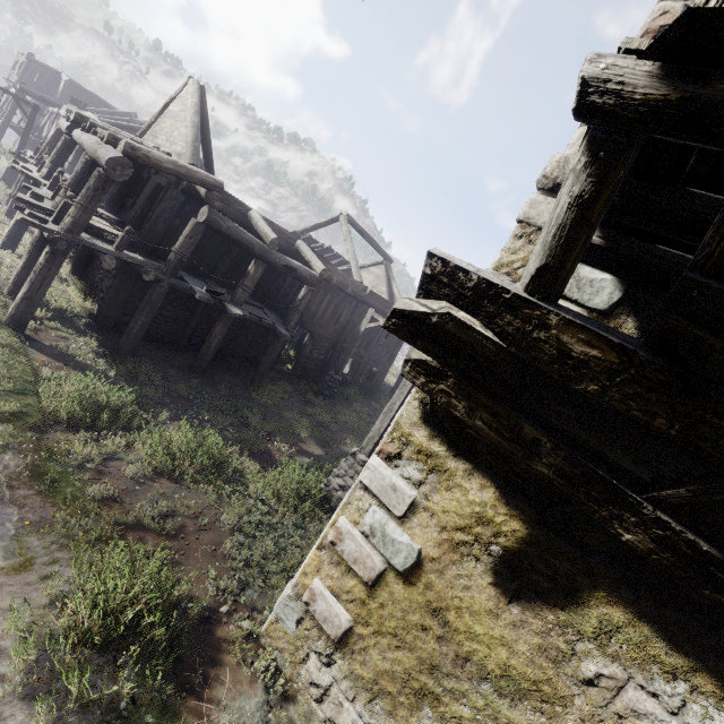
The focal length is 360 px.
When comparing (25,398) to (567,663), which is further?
(25,398)

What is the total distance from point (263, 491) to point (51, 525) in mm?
3974

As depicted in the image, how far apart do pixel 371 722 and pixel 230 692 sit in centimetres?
163

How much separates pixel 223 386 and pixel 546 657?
442 inches

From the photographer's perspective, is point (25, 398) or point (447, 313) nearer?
point (447, 313)

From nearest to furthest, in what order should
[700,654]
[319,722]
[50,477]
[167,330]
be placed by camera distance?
[700,654] < [319,722] < [50,477] < [167,330]

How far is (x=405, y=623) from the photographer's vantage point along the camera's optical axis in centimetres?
394

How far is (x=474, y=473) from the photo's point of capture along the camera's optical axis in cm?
378

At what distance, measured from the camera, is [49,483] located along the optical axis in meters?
5.42

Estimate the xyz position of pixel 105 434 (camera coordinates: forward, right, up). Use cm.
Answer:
(743, -526, -150)

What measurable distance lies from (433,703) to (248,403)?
33.4ft

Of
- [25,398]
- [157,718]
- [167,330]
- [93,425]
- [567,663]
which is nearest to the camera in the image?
[567,663]

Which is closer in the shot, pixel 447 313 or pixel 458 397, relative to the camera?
pixel 447 313

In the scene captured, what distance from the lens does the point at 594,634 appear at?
3.15 m

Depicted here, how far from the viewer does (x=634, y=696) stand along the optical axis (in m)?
2.99

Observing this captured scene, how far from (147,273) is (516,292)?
33.7ft

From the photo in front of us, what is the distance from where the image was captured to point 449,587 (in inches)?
148

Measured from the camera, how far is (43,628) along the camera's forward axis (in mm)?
3750

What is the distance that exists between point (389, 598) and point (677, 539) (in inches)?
111

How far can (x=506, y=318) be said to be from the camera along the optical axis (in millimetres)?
2771

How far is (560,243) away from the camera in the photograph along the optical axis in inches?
91.4

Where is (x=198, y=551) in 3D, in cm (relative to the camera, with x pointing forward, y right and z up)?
(569, -257, -298)

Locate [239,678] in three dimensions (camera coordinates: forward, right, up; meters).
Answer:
(4.32, -1.46, -3.77)
